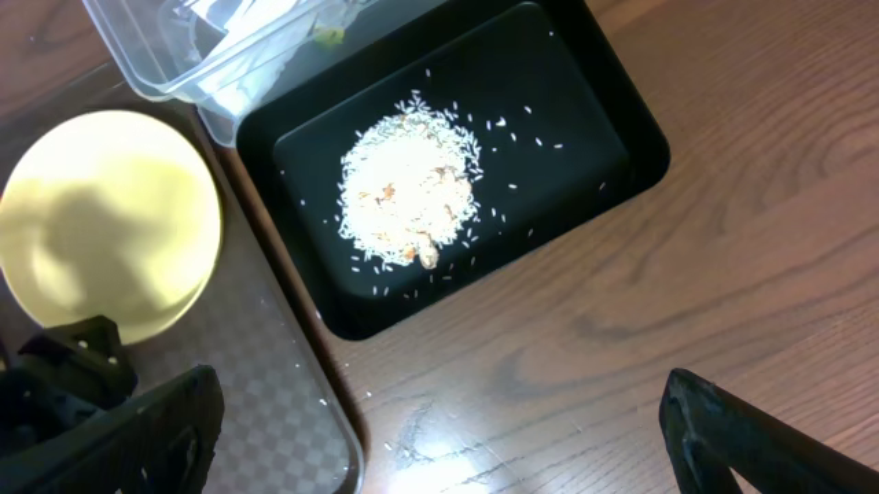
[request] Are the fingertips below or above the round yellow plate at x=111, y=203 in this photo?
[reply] below
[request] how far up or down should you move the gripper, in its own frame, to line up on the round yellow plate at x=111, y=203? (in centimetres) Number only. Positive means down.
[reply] 5.1
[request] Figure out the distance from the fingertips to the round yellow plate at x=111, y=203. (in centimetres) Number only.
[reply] 39.1
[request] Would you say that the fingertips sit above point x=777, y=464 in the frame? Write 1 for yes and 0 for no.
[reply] 1
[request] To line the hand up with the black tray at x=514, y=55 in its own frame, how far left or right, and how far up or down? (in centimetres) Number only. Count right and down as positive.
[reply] 6.0, -6.2
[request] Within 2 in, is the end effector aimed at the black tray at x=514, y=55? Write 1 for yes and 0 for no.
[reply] 0
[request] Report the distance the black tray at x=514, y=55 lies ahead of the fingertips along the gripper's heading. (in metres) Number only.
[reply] 0.311
